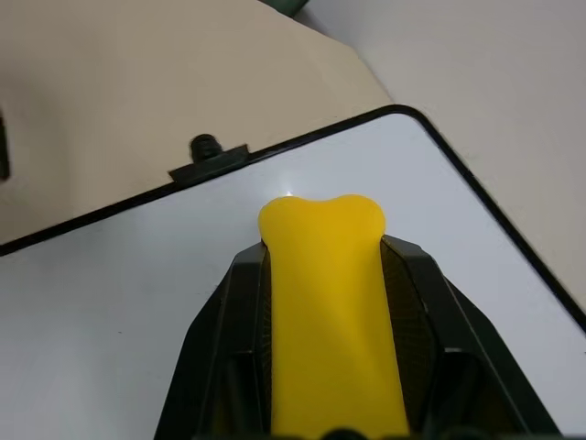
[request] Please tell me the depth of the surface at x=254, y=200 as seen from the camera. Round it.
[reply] 13 centimetres
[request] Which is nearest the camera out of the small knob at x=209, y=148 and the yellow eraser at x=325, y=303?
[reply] the yellow eraser
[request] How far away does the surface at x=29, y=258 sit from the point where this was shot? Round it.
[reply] 12 centimetres
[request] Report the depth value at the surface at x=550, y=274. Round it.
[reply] 11 centimetres
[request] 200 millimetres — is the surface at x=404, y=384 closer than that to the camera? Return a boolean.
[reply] true
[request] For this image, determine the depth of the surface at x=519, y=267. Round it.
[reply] 11 centimetres
